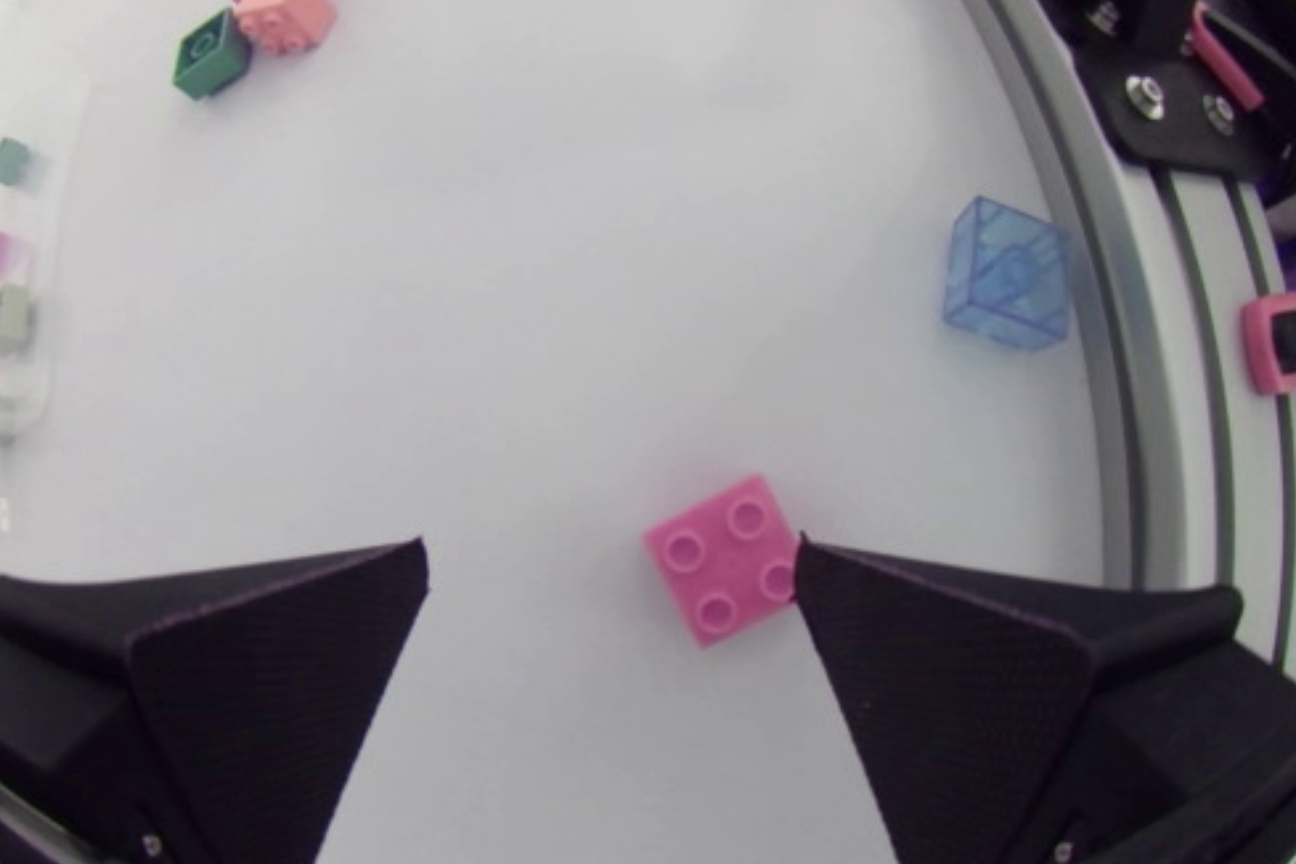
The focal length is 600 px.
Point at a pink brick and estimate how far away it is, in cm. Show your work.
Pixel: (724, 547)
Endpoints: (672, 591), (789, 530)
Size in the image = sqrt((789 - 672)^2 + (591 - 530)^2) = 132 px
Actual size: about 3.1 cm
Depth = focal length * actual size / size in the image = 600 * 3.1 / 132 = 14.1 cm
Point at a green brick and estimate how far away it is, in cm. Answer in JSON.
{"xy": [213, 59], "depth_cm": 18.4}
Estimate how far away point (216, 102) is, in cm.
20.5
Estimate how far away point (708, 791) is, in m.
0.142
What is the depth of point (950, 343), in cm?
14.7
